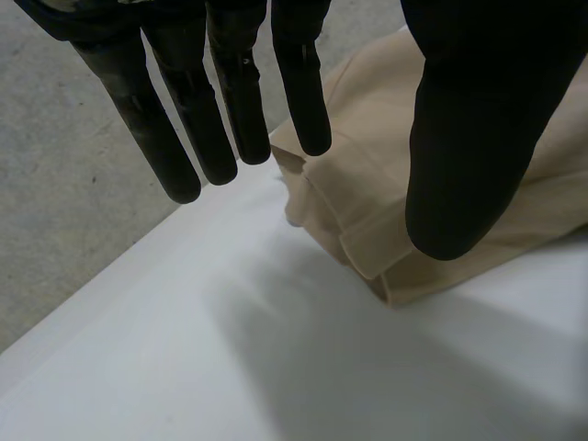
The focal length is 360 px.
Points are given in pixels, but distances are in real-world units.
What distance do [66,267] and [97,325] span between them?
20.1 cm

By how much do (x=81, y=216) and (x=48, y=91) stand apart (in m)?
0.160

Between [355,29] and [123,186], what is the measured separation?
46.6 cm

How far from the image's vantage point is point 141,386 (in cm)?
20.7

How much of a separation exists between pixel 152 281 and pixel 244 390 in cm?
21.3

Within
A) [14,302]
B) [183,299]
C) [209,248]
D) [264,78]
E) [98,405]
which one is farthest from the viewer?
[264,78]

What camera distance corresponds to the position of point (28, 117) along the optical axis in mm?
436

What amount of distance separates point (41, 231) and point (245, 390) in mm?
435

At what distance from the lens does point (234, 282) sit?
24.4cm

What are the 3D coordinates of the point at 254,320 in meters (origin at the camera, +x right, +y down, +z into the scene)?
(-0.022, 0.053, 0.197)

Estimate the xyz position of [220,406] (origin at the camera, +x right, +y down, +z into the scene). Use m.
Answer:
(-0.033, 0.081, 0.159)

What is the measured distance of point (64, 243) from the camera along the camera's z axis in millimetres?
476

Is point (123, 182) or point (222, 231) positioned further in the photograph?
point (123, 182)

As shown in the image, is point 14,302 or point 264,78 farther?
point 264,78

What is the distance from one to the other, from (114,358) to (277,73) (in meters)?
0.473

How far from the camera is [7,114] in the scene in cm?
42.7

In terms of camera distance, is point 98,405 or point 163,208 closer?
point 98,405

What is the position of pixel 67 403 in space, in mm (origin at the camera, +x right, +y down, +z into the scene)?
(-154, 122, 242)

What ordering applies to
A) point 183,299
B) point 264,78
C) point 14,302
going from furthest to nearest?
point 264,78 > point 14,302 > point 183,299

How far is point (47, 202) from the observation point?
459 millimetres

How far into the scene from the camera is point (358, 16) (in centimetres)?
62.6

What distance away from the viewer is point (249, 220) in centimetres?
32.0

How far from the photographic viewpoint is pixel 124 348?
0.259 metres
